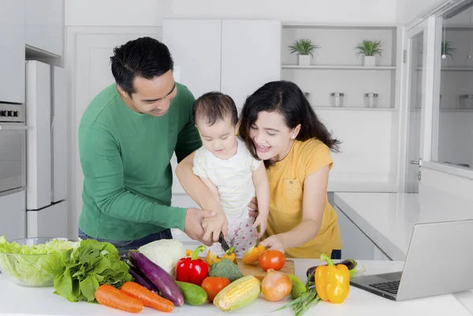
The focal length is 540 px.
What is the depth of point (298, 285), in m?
1.34
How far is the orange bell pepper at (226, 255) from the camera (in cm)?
154.9
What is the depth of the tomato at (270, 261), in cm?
150.1
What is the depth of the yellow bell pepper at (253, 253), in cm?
159.7
